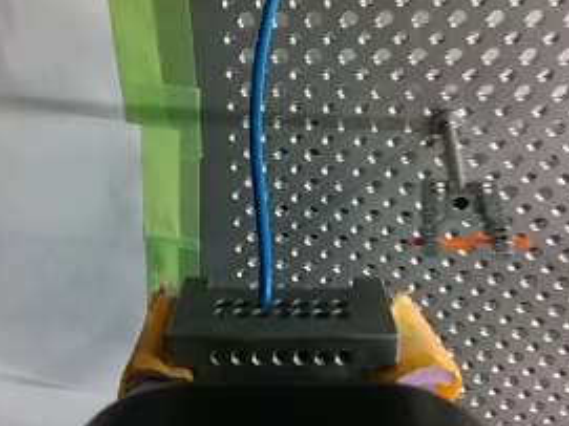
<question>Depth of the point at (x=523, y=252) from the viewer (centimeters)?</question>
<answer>40.3 cm.</answer>
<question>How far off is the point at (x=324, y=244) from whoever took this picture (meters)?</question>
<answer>0.424 m.</answer>
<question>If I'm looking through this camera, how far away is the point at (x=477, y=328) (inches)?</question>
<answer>17.0 in.</answer>
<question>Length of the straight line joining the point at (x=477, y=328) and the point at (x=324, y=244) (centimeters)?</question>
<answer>11.9 cm.</answer>
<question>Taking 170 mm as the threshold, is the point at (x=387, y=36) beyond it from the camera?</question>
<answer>Yes.</answer>
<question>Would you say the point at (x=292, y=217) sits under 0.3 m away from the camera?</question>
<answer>No.</answer>
